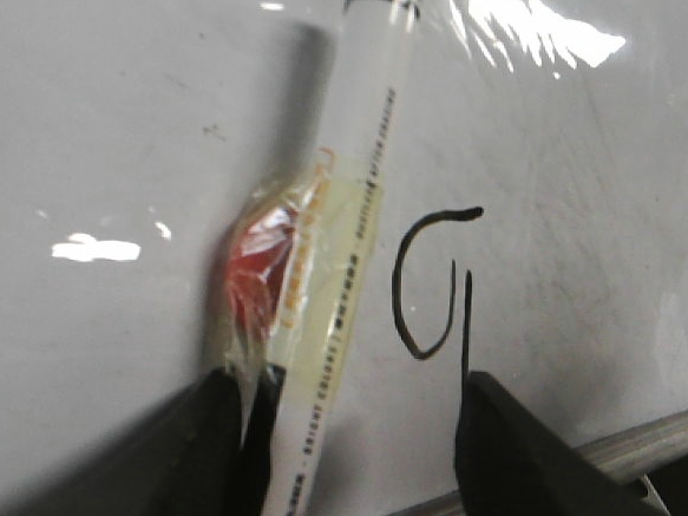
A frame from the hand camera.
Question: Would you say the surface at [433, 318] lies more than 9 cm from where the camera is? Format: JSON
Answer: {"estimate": true}

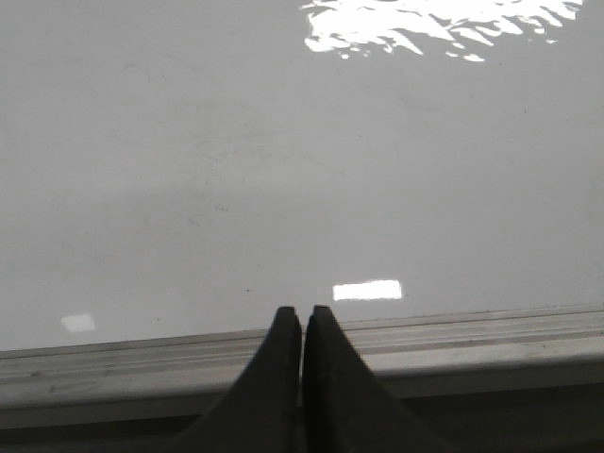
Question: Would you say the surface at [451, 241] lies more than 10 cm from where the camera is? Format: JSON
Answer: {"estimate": true}

